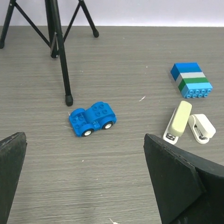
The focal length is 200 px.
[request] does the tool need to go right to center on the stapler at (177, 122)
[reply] Yes
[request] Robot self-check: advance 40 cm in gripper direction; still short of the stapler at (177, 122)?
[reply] No
